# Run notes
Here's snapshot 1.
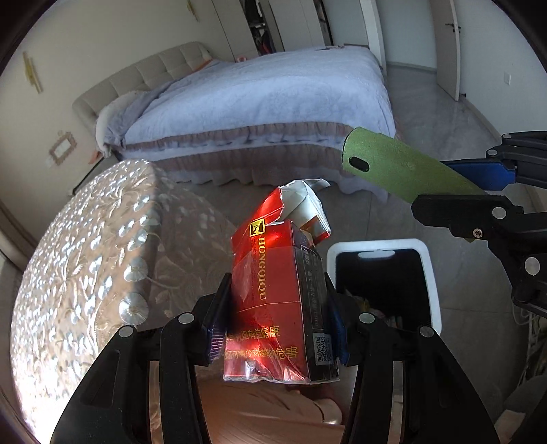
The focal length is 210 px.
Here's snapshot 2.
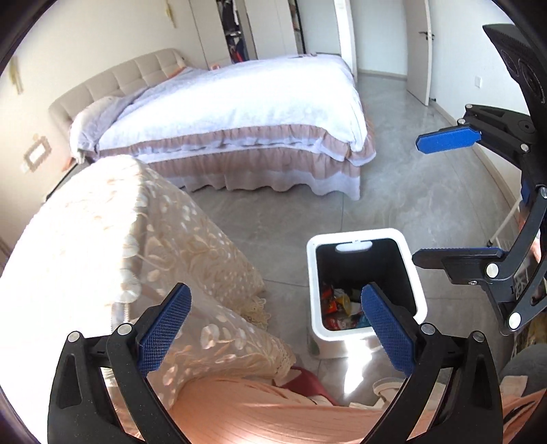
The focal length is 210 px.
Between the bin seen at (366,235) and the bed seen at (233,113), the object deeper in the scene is the bed.
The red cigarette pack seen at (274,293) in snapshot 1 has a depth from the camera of 0.076 meters.
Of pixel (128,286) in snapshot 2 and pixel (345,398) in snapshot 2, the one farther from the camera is pixel (345,398) in snapshot 2.
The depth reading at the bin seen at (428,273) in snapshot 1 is 0.303 meters.
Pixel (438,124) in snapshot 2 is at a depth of 1.308 meters.
